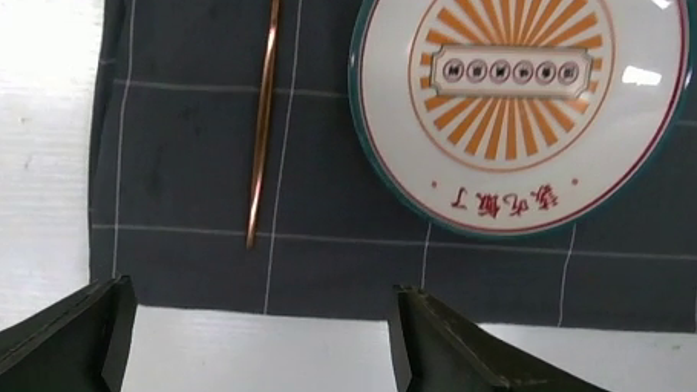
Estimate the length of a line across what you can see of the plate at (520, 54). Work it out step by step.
Physical size ≈ 19.7 cm
Opposite edges: (351, 56), (690, 56)
Size in the image = 690 − 351 = 339 px
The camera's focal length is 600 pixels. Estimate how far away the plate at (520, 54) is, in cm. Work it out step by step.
Distance from the camera = focal length × physical size ÷ size in the image = 600 × 19.7 ÷ 339 = 34.9 cm
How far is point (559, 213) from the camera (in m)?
0.368
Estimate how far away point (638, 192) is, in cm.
38.4
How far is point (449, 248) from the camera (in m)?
0.385
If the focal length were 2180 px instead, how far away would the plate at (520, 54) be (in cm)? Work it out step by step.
Distance from the camera = focal length × physical size ÷ size in the image = 2180 × 19.7 ÷ 339 = 126.7 cm
